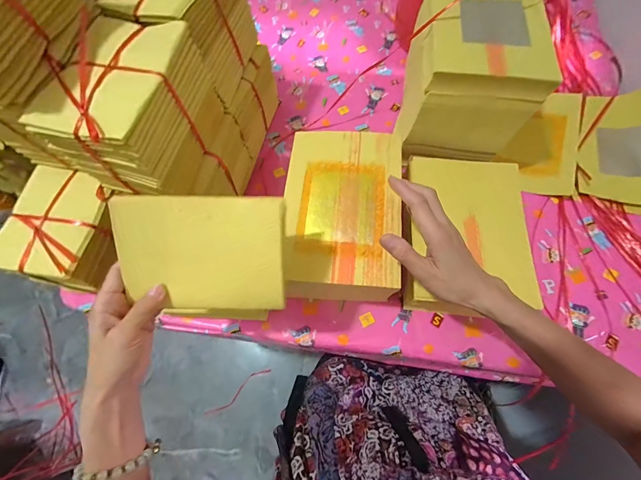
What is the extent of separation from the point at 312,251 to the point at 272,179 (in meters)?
0.226

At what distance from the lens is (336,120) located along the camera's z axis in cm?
62.6

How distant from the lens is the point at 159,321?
0.484 meters

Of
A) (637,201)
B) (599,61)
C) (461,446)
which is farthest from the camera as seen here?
(599,61)

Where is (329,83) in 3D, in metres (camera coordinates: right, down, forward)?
(0.020, -0.342, 0.657)

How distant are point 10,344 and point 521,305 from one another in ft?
5.587

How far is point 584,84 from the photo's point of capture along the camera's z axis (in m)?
0.627

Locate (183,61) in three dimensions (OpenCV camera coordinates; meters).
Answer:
(-0.158, -0.205, 0.346)

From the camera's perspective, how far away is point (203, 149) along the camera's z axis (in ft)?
1.383

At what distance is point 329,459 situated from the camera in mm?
433

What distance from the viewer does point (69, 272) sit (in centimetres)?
36.8

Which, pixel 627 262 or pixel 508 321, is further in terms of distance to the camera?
pixel 627 262

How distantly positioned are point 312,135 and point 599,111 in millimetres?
562

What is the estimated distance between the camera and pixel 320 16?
2.412 ft

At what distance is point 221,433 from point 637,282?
1.207 metres

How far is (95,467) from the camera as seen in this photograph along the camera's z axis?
0.265 metres

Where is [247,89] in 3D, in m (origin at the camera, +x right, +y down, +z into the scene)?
(-0.122, -0.252, 0.504)

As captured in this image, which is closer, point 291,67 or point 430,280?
point 430,280

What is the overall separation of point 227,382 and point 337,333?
0.890 meters

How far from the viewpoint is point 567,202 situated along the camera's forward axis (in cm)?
51.6

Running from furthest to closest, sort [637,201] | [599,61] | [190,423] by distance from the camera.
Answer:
[190,423]
[599,61]
[637,201]

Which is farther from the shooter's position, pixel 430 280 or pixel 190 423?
pixel 190 423

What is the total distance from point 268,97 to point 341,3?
38.3 centimetres
